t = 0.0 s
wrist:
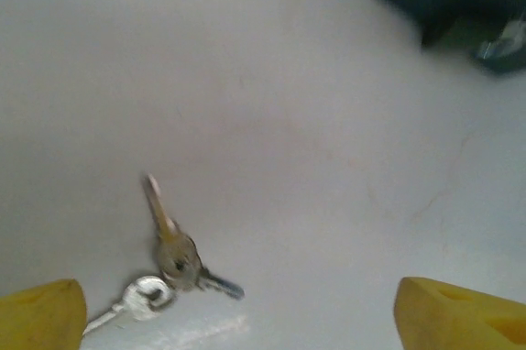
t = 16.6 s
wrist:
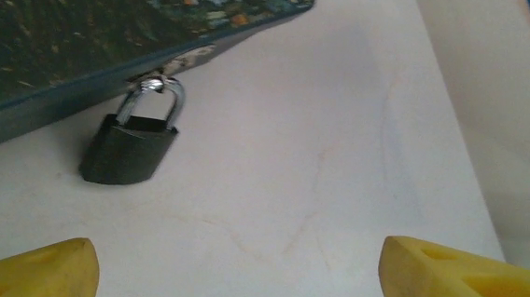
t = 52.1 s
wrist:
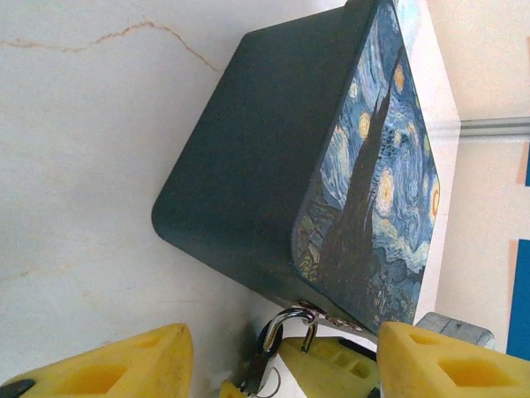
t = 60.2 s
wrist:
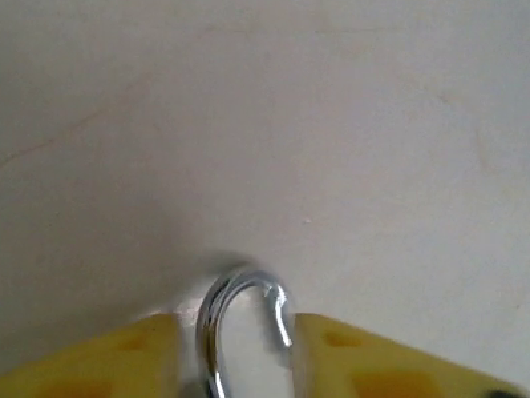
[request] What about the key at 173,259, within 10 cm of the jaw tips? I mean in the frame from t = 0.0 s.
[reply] Yes
